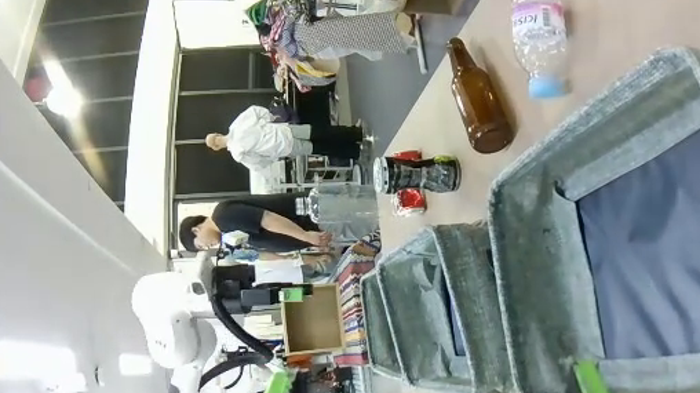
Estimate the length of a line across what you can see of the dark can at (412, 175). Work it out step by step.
Physical size ≈ 13.5 cm
Edges: (374, 175), (460, 175)
Size in pixels = 460 − 374 = 86 px
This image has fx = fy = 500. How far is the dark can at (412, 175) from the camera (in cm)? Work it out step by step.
Distance = focal length × physical size / size in pixels = 500 × 13.5 / 86 = 78.5 cm
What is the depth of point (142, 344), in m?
4.141
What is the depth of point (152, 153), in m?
4.829
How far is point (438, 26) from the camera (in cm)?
289.2
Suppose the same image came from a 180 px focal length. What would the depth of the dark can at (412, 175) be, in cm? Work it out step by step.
Distance = focal length × physical size / size in pixels = 180 × 13.5 / 86 = 28.3 cm
